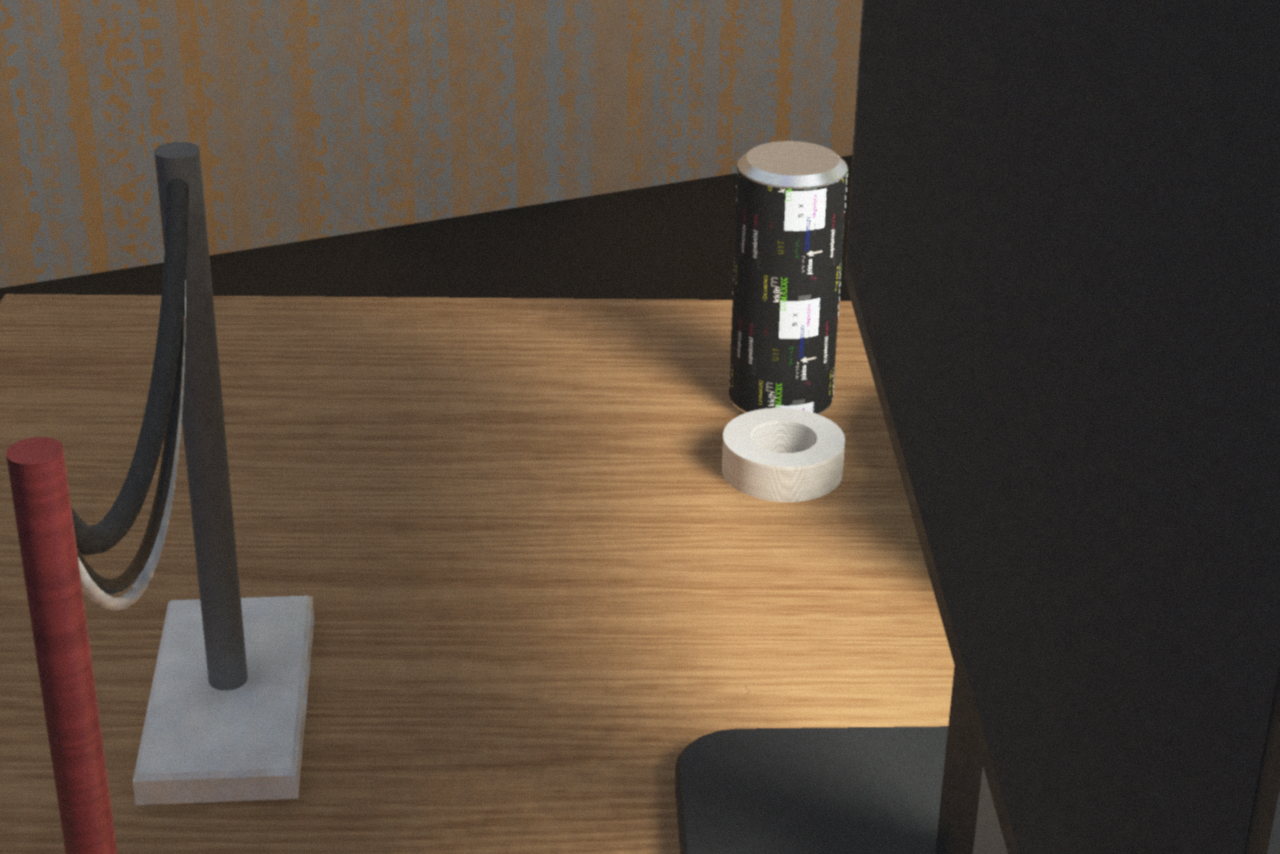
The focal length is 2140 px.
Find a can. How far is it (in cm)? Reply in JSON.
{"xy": [786, 276], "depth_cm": 103.2}
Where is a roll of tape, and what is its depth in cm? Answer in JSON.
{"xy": [783, 454], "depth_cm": 101.0}
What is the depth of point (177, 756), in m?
0.808
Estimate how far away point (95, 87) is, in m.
3.121
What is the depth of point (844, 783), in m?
0.807
